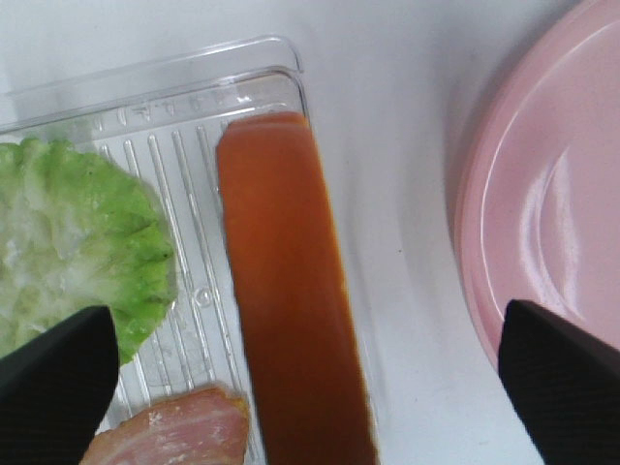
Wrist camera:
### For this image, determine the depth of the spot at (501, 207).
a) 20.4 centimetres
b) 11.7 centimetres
a

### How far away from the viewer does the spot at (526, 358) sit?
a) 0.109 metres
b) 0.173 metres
a

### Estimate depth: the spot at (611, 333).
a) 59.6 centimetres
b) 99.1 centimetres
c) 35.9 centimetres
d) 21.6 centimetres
d

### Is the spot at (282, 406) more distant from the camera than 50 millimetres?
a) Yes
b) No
a

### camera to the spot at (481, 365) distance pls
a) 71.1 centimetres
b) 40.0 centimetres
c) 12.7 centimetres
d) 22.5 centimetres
d

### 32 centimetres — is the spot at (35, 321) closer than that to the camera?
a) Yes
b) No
a

